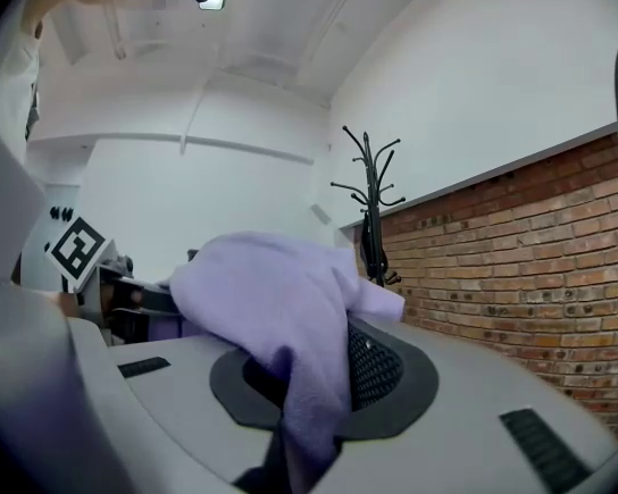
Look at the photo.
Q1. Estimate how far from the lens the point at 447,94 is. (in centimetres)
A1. Looks like 48.8 centimetres.

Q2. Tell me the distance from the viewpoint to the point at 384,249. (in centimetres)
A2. Around 115.3 centimetres.

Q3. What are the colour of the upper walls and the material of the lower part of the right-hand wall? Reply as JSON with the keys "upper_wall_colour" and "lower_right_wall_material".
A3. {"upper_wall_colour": "white", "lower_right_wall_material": "brick"}

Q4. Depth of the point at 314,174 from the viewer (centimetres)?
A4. 157.8 centimetres from the camera.

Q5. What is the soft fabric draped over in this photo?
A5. It is draped over a dark-rimmed opening with black mesh inside, set in a pale surface.

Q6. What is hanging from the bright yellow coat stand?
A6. The coat stand is black, not yellow, and something dark is hanging from it.

